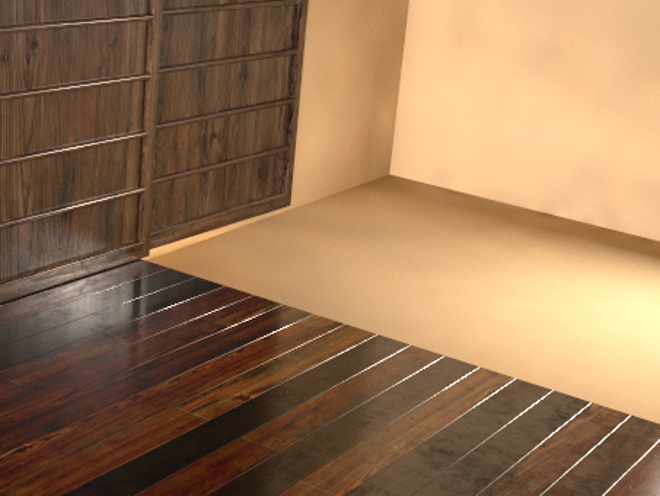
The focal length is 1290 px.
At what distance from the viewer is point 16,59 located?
375 centimetres

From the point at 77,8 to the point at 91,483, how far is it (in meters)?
1.62

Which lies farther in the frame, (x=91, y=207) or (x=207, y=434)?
(x=91, y=207)

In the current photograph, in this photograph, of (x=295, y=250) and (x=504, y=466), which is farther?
(x=295, y=250)

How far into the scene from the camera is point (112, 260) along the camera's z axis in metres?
4.30

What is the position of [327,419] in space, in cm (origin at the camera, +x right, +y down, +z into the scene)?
(-1, 44, 334)

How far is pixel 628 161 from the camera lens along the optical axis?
5331 millimetres

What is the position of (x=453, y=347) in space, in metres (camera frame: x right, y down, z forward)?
(0.39, 0.31, 4.04)

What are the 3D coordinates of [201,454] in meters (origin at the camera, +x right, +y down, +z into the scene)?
(-0.31, 0.49, 3.09)

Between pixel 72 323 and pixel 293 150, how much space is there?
1604 millimetres

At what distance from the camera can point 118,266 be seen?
4333mm

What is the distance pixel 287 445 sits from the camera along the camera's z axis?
10.4 ft

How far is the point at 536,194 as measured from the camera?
18.3 feet

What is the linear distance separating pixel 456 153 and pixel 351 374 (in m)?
2.31

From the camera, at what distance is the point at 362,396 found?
3503 millimetres

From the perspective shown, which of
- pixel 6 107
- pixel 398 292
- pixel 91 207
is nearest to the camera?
pixel 6 107

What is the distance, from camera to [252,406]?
3.37 meters

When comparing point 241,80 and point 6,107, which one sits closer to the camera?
point 6,107

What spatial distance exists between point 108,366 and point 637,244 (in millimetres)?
2565

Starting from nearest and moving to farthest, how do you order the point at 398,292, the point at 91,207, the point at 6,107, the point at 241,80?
the point at 6,107
the point at 91,207
the point at 398,292
the point at 241,80

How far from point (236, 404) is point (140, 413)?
0.26m

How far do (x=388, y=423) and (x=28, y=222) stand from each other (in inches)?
52.1

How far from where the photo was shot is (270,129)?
5.02 meters
